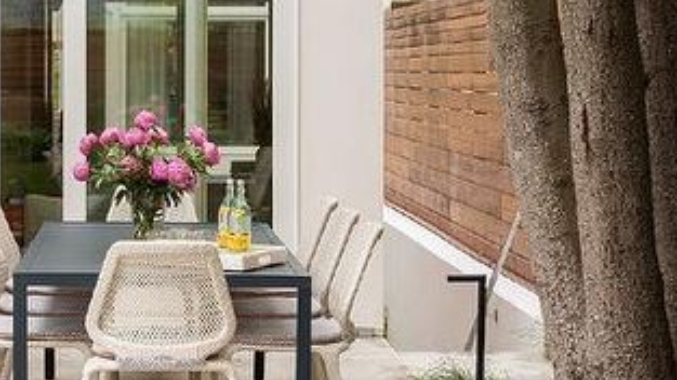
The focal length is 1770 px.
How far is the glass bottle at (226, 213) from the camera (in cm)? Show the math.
Opposite edges: (229, 178), (219, 249)
Physical size: about 25.4 cm
Size in pixels = sqrt((229 - 219)^2 + (249 - 178)^2) = 72 px
Depth = focal length * physical size / size in pixels = 1770 * 25.4 / 72 = 624.4 cm
